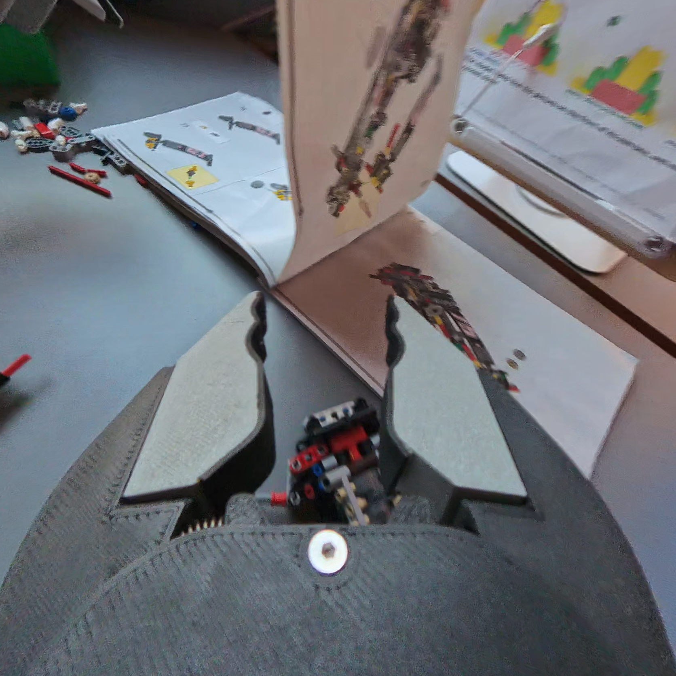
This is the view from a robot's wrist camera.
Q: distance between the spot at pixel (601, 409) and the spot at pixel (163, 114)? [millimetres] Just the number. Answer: 520
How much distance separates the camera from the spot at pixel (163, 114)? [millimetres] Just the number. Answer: 358
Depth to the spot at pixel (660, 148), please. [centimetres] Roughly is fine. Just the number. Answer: 26
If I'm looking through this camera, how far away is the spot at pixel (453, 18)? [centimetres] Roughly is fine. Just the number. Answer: 20
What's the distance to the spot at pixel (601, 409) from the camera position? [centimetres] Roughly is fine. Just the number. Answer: 26
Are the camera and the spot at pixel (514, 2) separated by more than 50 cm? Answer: No.
